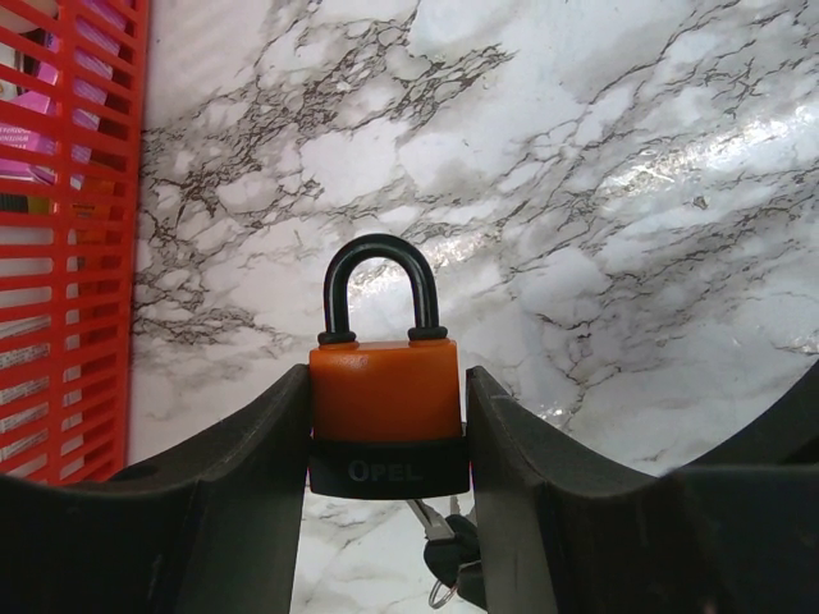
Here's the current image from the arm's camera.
Q1. Judging by the image, how wide do you think the padlock at (388, 431) is?
A: 4.0 centimeters B: 2.3 centimeters C: 12.7 centimeters D: 7.2 centimeters
A1. A: 4.0 centimeters

Q2. How far into the scene is the padlock at (388, 431), counting from the camera?
A: 13.5 centimeters B: 8.1 centimeters C: 22.3 centimeters
A2. A: 13.5 centimeters

Q3. The padlock at (388, 431): how long?
A: 14.8 centimeters B: 7.1 centimeters
A3. B: 7.1 centimeters

